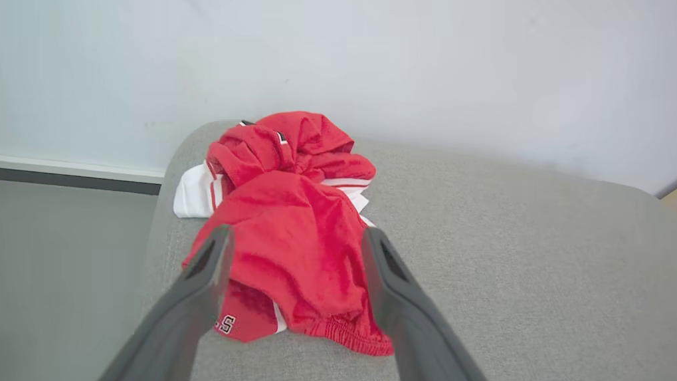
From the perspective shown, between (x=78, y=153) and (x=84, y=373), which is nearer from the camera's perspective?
(x=84, y=373)

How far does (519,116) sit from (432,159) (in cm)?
23.0

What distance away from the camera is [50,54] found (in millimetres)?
469

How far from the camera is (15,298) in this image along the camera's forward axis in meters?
0.498

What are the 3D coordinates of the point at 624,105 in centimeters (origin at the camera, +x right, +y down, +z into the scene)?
(53.6, -15.9, 66.0)

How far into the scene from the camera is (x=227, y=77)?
53.8 cm

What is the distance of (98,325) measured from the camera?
0.523 meters

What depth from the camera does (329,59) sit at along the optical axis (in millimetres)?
538

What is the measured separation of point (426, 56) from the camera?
21.77 inches

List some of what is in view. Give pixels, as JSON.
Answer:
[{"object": "clothing", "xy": [291, 237]}]

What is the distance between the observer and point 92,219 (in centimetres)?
65.5

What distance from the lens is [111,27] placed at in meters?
0.459

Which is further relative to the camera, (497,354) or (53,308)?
(53,308)

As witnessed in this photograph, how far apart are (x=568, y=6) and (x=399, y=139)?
1.033ft

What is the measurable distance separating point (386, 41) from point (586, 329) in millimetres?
474

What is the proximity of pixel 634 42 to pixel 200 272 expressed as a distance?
0.756 m

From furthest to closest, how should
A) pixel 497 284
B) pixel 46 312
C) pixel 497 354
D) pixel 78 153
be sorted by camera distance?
pixel 78 153 > pixel 46 312 > pixel 497 284 > pixel 497 354

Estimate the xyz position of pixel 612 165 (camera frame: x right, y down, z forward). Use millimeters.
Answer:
(606, -55, 774)
